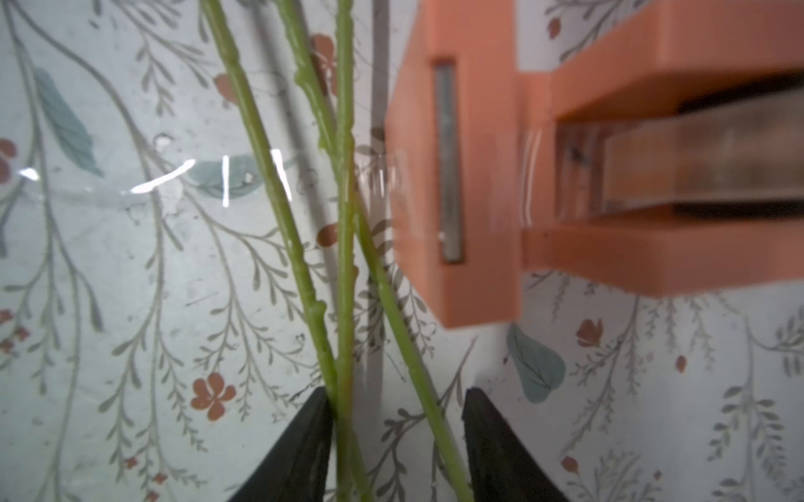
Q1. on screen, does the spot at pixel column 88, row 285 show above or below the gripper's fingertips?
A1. Above.

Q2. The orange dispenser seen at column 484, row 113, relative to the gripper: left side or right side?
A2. Right.

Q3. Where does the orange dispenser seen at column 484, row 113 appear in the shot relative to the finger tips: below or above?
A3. Above.

